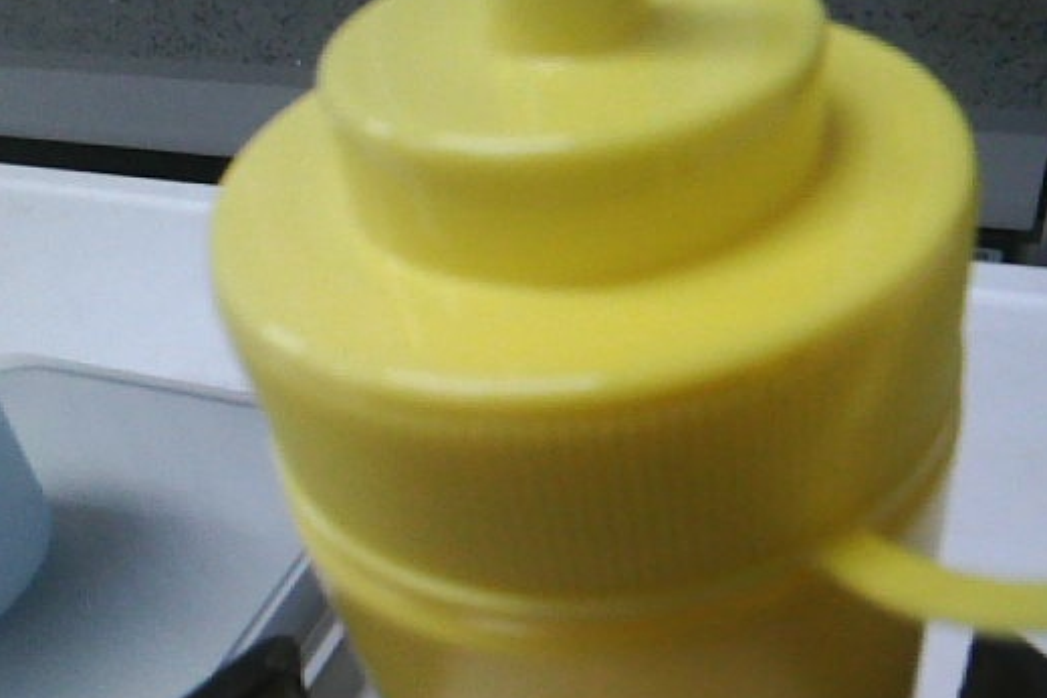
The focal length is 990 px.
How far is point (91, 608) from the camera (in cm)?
22.2
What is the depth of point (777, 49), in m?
0.069
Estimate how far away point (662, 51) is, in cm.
6.9
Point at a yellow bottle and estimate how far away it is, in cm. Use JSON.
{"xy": [592, 263], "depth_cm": 6.5}
